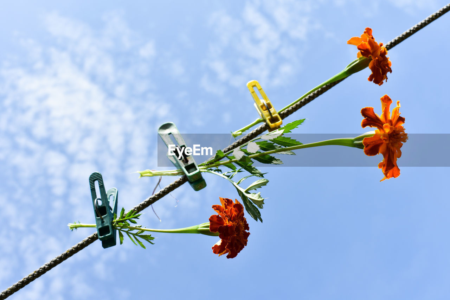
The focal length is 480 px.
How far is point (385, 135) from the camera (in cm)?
37.3
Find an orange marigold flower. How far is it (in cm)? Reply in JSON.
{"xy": [385, 136], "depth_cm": 37.3}
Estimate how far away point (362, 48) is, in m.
0.417
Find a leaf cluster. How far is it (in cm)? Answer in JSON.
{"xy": [248, 161], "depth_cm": 42.2}
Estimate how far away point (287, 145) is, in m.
0.415
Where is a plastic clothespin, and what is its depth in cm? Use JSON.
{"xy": [104, 210], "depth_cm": 41.9}
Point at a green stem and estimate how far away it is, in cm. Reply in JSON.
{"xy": [327, 142], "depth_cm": 40.0}
